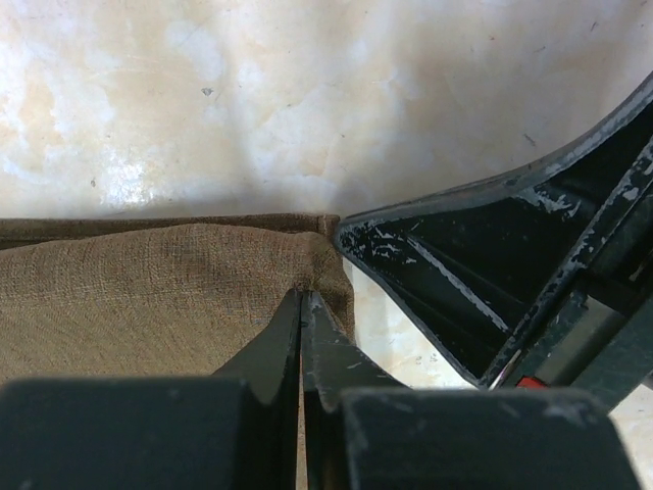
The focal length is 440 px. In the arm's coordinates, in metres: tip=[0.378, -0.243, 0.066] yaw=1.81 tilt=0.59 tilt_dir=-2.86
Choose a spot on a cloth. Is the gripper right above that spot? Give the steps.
Cloth: at (5, 300)
Spot straight below the gripper: (304, 282)
Offset right in the picture ≈ -0.126 m
Offset up in the picture ≈ -0.014 m
Picture right, in the arm's axes = (cos(yaw), sin(yaw)) = (cos(1.81), sin(1.81)) = (-0.237, 0.972)
Picture up, in the arm's axes = (-sin(yaw), cos(yaw)) = (-0.972, -0.237)
Move = offset right × picture right + offset up × picture up = -0.126 × (-0.237, 0.972) + (-0.014) × (-0.972, -0.237) = (0.043, -0.119) m
Goal = tip + move = (0.378, -0.243) + (0.043, -0.119) = (0.421, -0.362) m
Distance to move = √(0.043² + (-0.119)²) = 0.127 m
Lined up (within 0.02 m)? 0.127 ≥ 0.02, so no
